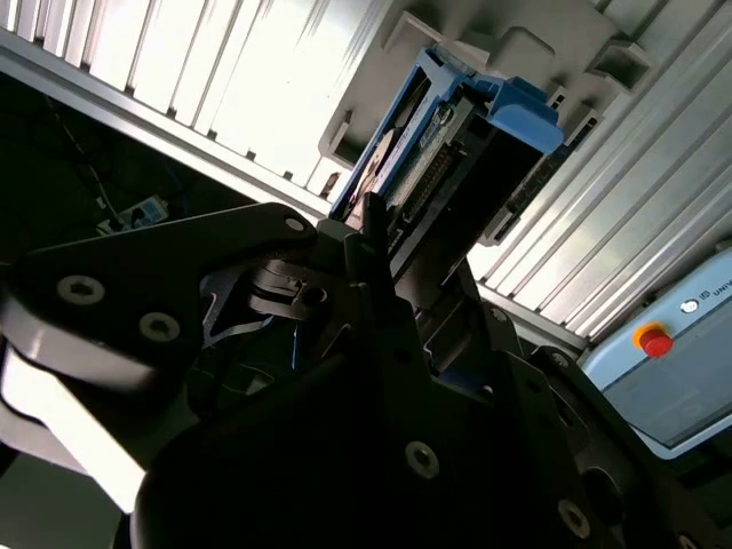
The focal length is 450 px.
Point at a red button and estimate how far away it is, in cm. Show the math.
Location: (657, 343)
Edges: (645, 332), (666, 353)
Span in pixels = sqrt((666 - 645)**2 + (353 - 332)**2) = 30 px
True span ~ 3.0 cm
Depth = focal length * true span / span in pixels = 450 * 3.0 / 30 = 45.0 cm
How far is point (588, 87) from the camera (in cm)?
38.9
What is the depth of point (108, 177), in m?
1.285
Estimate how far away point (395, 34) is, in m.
0.365
